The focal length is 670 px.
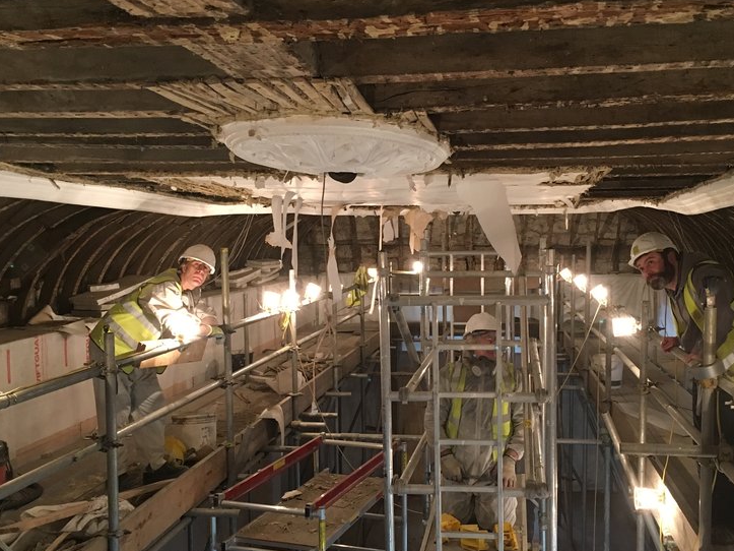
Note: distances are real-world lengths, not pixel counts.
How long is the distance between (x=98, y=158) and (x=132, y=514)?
1979mm

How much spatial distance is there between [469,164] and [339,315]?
326 inches

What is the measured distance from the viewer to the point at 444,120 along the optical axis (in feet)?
9.78

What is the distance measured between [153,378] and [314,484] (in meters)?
1.55

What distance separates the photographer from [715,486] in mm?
3358

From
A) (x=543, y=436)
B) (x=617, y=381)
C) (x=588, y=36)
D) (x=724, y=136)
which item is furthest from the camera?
(x=617, y=381)

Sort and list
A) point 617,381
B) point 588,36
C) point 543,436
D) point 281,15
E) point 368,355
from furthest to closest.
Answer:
1. point 368,355
2. point 617,381
3. point 543,436
4. point 588,36
5. point 281,15

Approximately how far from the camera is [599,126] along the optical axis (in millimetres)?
2917

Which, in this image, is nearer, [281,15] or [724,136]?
[281,15]

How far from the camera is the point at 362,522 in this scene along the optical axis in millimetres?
8226

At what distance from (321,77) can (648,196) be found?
453cm

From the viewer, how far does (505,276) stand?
3.74 meters

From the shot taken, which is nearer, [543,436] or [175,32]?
[175,32]

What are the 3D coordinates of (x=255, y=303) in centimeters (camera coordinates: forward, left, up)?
(1105, 183, -47)

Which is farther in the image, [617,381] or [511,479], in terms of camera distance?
[617,381]

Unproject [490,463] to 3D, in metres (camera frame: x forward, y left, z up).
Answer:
(4.52, -0.86, -1.29)

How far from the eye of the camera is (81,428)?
6.73 m

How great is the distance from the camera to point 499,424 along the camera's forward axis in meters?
3.41

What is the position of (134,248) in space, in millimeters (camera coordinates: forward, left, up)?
(8234, 2818, 317)

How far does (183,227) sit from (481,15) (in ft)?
25.1

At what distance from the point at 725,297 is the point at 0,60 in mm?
3543

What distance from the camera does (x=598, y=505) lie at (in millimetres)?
10580

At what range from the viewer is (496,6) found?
5.14 feet
